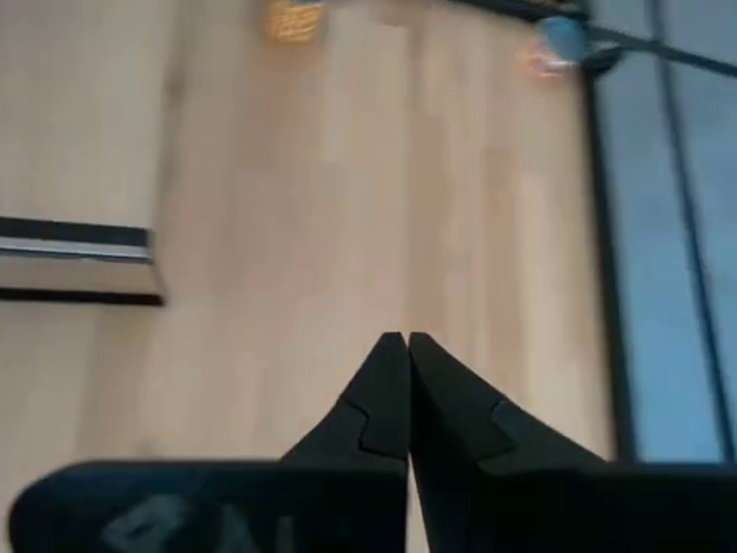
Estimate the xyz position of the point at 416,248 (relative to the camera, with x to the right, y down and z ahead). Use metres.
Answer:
(0.050, -0.030, 0.524)

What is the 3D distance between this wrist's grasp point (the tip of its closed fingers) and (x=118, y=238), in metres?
0.212

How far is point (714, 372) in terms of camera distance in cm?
176.1

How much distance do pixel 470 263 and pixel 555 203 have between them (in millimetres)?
145

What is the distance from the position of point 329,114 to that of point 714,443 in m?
1.808

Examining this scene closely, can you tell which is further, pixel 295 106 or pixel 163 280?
pixel 295 106

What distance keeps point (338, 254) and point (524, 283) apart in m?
0.213

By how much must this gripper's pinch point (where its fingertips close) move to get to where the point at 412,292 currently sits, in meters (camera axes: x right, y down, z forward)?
(0.038, -0.001, 0.401)

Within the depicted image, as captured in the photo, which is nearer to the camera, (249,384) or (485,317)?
(249,384)

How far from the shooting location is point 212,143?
48.0cm

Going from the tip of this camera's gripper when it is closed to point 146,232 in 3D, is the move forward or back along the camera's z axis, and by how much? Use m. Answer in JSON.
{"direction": "forward", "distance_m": 0.159}

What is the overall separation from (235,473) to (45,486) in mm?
13

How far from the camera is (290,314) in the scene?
0.465m

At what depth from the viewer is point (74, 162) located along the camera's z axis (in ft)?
0.962

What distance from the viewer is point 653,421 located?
162.1 cm

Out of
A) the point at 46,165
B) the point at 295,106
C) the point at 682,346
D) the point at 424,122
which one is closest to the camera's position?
the point at 46,165

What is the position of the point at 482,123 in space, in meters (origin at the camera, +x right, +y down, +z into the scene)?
(0.135, -0.181, 0.592)

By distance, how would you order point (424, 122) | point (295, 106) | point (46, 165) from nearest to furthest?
point (46, 165) < point (295, 106) < point (424, 122)

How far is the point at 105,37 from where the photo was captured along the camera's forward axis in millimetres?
318

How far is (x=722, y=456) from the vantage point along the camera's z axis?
5.508 feet

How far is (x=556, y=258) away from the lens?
1.897 feet

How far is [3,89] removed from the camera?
29.0 cm

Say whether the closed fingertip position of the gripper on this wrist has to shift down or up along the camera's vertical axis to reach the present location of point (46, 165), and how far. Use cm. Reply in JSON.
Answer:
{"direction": "up", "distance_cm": 8.4}

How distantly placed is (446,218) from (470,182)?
5.9 centimetres

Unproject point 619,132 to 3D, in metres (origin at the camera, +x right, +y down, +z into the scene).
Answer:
(0.942, -0.540, 1.888)

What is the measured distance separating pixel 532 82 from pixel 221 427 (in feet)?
1.787

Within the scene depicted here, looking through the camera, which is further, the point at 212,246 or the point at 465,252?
the point at 465,252
